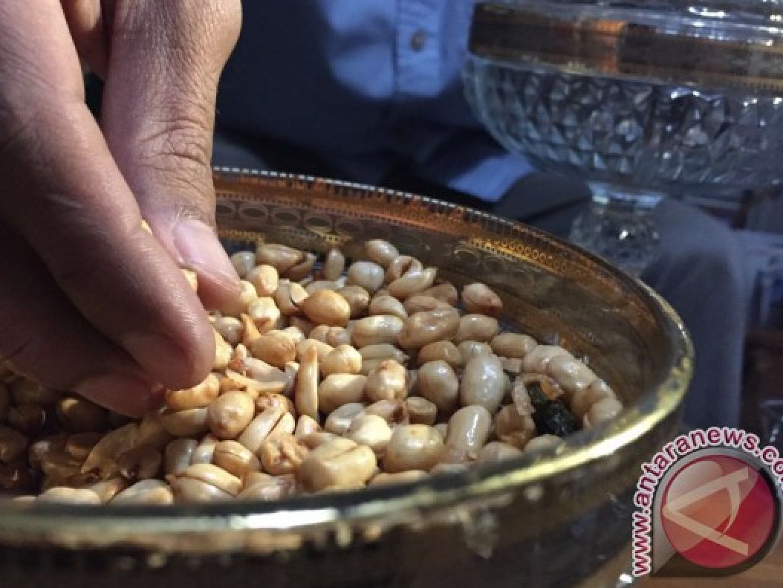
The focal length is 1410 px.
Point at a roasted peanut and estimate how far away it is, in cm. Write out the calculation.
Pixel: (337, 465)
Edge pixels: (297, 474), (375, 457)
Apparent size = √((375 - 297)² + (474 - 457)²) = 80 px
Physical size ≈ 1.4 cm
Depth = focal length × physical size / apparent size = 1410 × 1.4 / 80 = 24.7 cm
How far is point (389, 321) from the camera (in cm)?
33.0
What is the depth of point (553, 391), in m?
0.287
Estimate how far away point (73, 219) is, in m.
0.251
